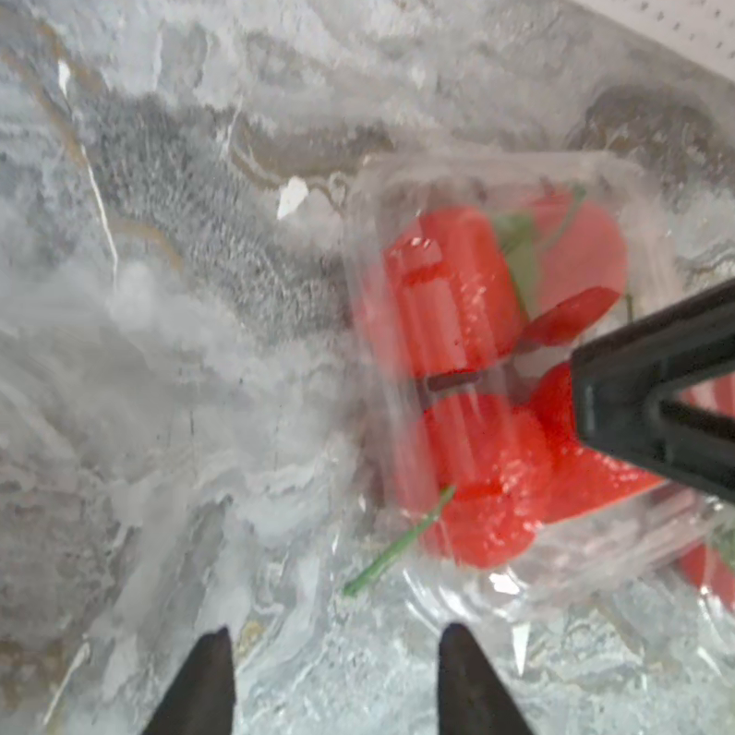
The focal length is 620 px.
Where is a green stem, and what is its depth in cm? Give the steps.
Location: (365, 579)
Edge pixels: (347, 596), (454, 491)
Size in pixels = sqrt((454 - 347)^2 + (596 - 491)^2) = 150 px
True size ≈ 3.8 cm
Depth = focal length * true size / size in pixels = 620 * 3.8 / 150 = 15.7 cm
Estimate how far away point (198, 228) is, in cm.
15.6
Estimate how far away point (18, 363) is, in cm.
13.3
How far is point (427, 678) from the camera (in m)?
0.161
